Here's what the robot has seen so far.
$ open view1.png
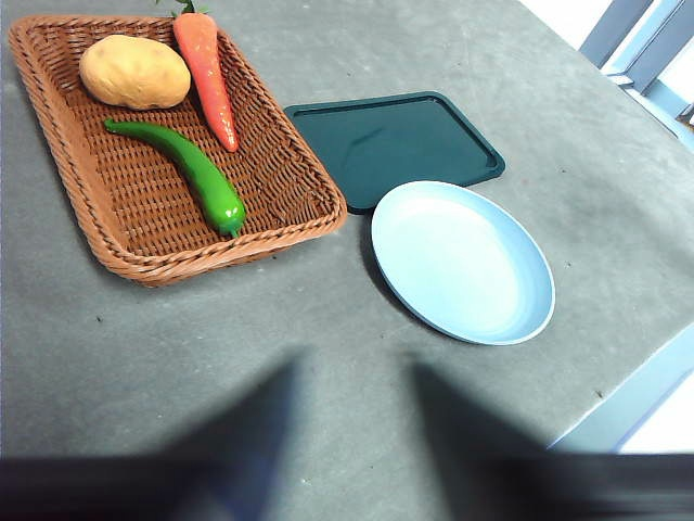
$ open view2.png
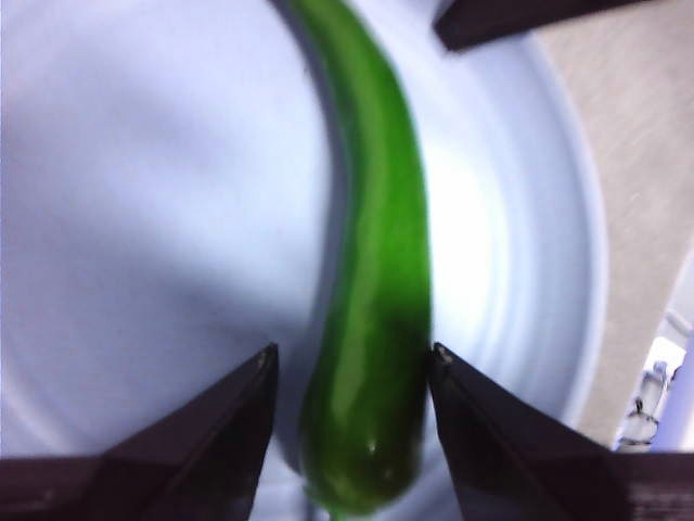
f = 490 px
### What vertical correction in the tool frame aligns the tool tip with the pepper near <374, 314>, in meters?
It's 0.006 meters up.

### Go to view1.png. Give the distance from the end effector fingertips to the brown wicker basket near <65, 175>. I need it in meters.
0.301 meters from the fingertips.

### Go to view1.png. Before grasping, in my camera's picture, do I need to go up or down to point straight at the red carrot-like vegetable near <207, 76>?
Up, in the image.

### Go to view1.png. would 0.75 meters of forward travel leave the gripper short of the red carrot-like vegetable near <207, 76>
no

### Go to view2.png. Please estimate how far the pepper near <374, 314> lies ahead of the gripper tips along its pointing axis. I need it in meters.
That'd be 0.015 meters.

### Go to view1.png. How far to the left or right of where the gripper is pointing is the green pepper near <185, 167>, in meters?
It's 0.142 meters left.

